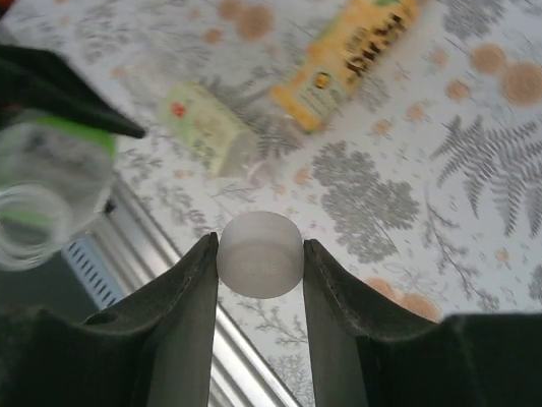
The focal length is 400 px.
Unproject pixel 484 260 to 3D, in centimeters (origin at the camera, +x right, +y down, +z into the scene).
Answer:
(19.5, 5.2, 36.7)

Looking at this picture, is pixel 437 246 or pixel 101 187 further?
pixel 437 246

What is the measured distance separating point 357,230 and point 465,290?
11.2 cm

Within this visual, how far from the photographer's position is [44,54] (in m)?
0.23

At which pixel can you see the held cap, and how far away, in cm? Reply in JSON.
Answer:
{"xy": [261, 253], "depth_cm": 13.6}

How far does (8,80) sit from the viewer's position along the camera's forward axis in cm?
19.1

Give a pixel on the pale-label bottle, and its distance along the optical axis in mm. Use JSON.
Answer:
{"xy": [208, 130], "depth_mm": 411}

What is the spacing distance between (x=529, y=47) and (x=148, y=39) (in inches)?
17.07

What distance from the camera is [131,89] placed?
0.52 meters

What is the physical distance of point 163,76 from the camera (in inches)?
19.68

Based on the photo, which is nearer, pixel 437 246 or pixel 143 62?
pixel 437 246

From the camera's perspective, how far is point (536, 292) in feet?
1.15

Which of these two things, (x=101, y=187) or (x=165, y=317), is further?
(x=101, y=187)

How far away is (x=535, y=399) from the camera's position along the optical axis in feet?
0.10

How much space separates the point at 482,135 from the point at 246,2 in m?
0.30

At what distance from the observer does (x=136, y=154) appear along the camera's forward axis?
508 mm

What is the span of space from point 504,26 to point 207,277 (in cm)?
40.2

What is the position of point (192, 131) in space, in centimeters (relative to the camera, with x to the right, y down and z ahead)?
(-8.3, -7.6, 42.0)

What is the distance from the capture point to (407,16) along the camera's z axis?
1.200 ft
